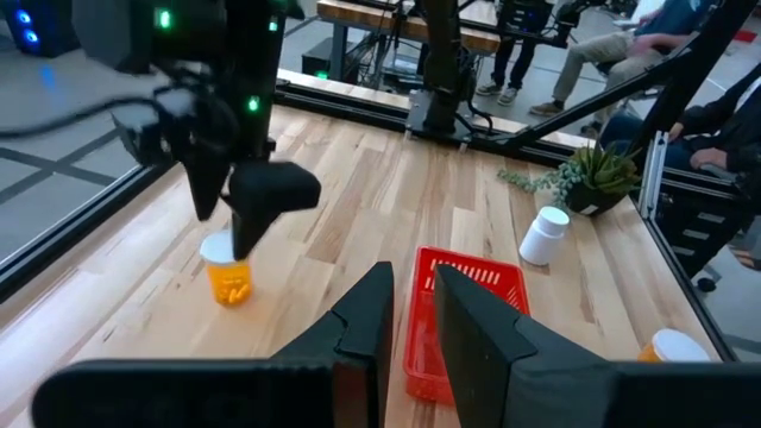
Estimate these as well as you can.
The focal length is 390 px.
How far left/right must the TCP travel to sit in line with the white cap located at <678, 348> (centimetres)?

26 cm to the right.

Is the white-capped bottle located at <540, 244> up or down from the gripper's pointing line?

Move the gripper down.

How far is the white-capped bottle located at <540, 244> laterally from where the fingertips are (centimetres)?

From here, 19 cm to the right.

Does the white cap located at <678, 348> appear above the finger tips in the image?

No.

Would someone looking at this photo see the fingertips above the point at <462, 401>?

Yes.

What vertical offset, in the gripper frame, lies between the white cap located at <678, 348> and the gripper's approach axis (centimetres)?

Estimate: 18 cm down.

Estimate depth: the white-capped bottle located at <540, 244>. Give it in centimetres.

Close to 49 cm.

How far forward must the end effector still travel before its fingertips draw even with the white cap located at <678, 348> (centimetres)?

I'd say 19 cm.

